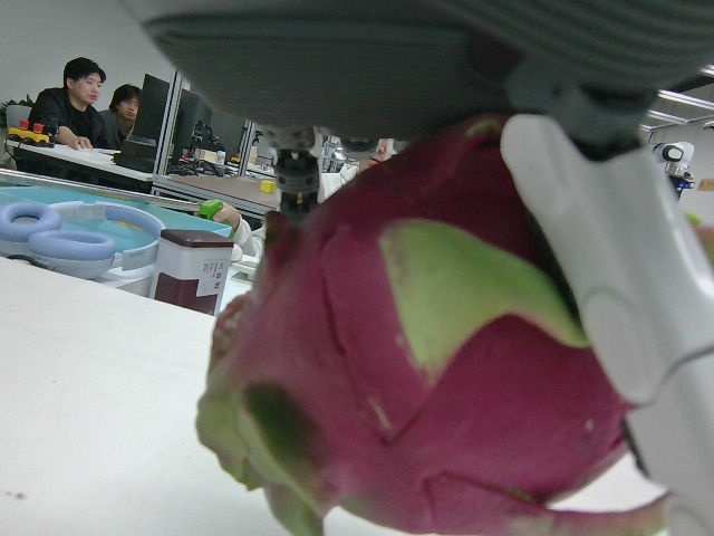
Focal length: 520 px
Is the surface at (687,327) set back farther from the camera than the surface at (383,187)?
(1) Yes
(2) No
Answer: (2) No
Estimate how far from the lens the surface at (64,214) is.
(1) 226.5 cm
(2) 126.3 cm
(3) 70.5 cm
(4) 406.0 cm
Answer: (3) 70.5 cm
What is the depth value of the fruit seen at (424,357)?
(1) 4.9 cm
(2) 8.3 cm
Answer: (2) 8.3 cm
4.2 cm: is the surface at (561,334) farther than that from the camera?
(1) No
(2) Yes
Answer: (2) Yes
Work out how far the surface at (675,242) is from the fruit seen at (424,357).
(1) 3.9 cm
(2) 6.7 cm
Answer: (1) 3.9 cm
